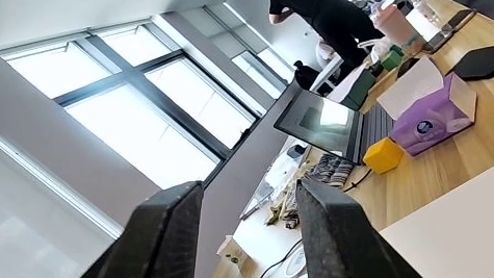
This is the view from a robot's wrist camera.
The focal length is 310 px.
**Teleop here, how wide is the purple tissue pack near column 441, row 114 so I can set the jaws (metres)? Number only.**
0.08

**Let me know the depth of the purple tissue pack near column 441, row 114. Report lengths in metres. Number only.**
0.52

